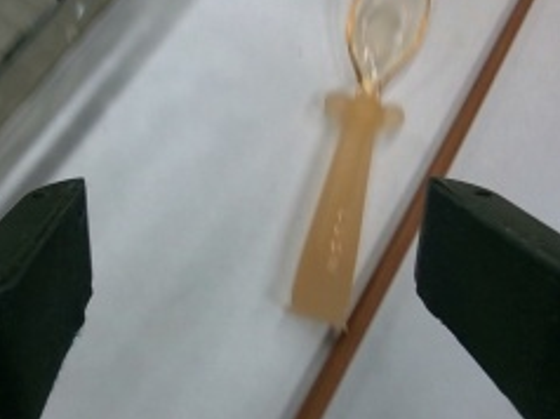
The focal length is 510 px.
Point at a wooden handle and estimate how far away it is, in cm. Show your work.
Pixel: (325, 269)
Edge pixels: (317, 315), (359, 93)
Span in pixels = √((359 - 317)² + (315 - 93)²) = 226 px
Physical span ≈ 7.9 cm
Distance = focal length · physical span / span in pixels = 510 · 7.9 / 226 = 17.8 cm
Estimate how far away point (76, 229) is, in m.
0.091
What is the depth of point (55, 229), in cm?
8.1
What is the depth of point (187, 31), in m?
0.191
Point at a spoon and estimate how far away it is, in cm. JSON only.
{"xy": [389, 8], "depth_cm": 19.5}
